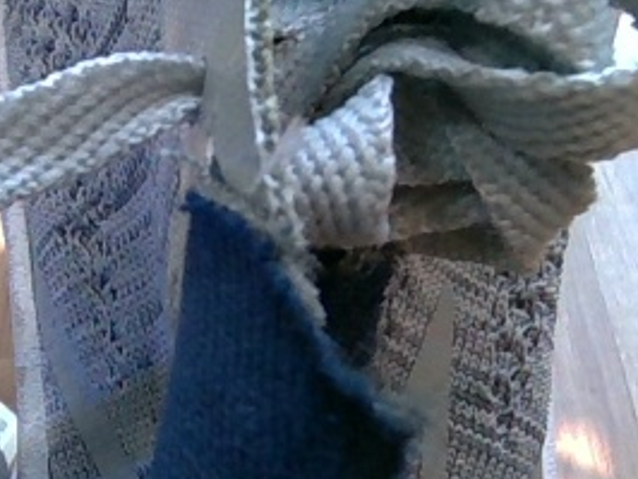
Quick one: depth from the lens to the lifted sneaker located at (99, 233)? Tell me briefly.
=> It's 4.5 in away.
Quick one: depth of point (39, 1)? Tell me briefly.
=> It's 5.5 in away.
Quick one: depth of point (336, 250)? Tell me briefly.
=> It's 2.7 in away.
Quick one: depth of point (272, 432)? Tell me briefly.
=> It's 2.4 in away.
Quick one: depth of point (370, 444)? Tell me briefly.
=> It's 2.4 in away.
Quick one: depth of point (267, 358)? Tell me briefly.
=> It's 2.5 in away.
